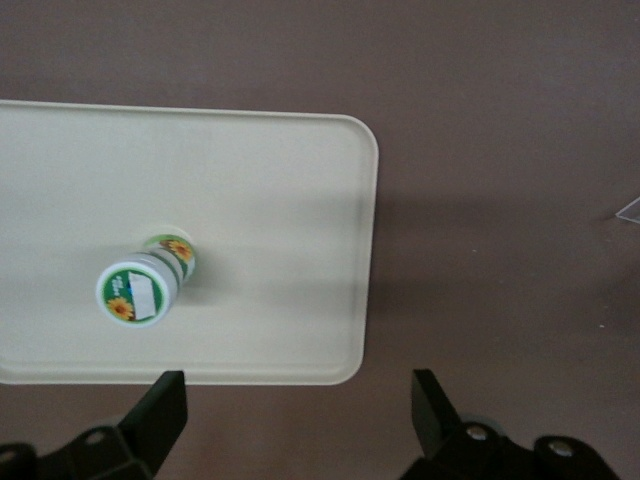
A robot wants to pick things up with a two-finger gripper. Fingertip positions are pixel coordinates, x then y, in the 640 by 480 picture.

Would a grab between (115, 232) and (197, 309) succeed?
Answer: Yes

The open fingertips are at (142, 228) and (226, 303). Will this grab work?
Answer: No

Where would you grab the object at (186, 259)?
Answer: [[110, 249], [183, 310]]

